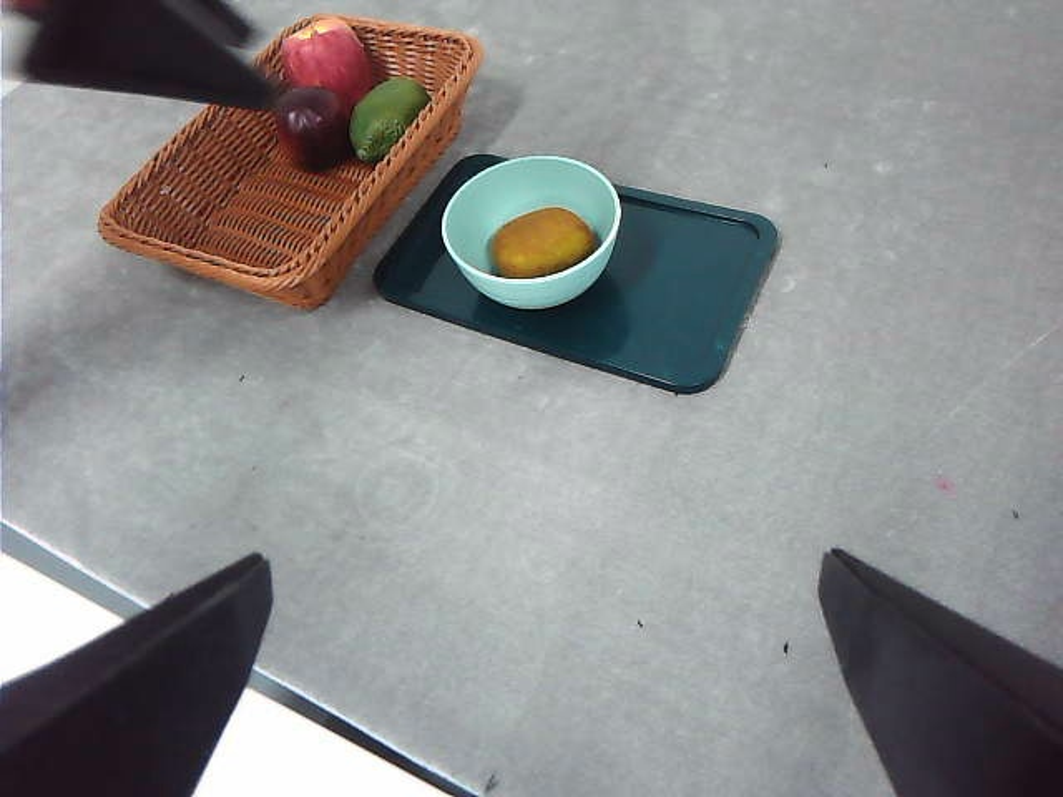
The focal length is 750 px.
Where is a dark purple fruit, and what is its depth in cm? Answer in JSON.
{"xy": [311, 122], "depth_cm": 58.5}
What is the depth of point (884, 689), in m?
0.102
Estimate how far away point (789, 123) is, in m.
0.607
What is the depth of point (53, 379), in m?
0.547
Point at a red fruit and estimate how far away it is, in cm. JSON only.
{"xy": [329, 57], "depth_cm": 61.2}
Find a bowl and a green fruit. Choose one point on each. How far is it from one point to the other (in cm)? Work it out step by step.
Bowl: pixel (484, 198), depth ≈ 53.3 cm
Green fruit: pixel (386, 117), depth ≈ 58.0 cm
Offset in the image plane ≈ 10.9 cm
Depth offset = 58.0 − 53.3 = 4.7 cm
Total distance = √(offset in the image plane² + depth offset²) = √(10.9² + 4.7²) = 11.9 cm
